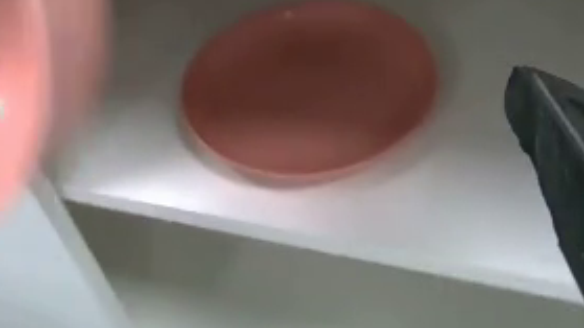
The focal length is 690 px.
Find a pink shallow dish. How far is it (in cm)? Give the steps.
Pixel: (310, 84)
Opposite edges: (187, 121), (431, 61)
Span in the image = √((431 − 187)² + (121 − 61)²) = 251 px
Physical span ≈ 16.5 cm
Depth = focal length × physical span ÷ span in the image = 690 × 16.5 ÷ 251 = 45.4 cm
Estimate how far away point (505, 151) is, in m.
0.418
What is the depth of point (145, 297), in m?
0.714
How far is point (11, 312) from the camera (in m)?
0.574
